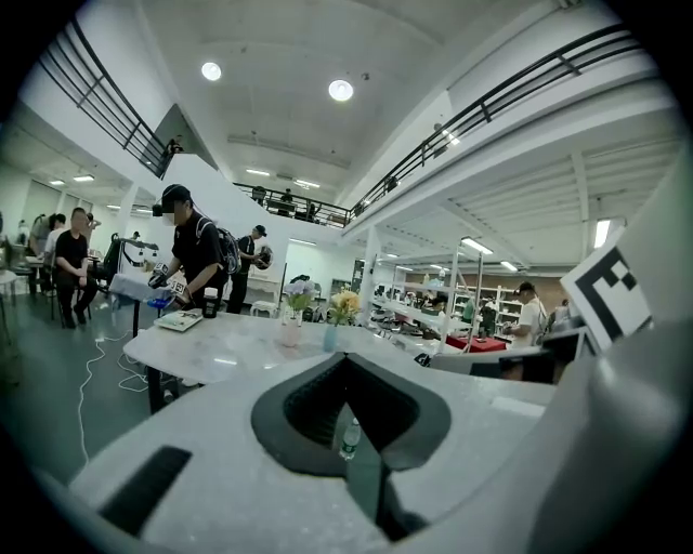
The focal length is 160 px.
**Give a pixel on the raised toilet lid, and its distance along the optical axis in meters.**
I can't see the raised toilet lid here.

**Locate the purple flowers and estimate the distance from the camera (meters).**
(299, 294), 0.68 m

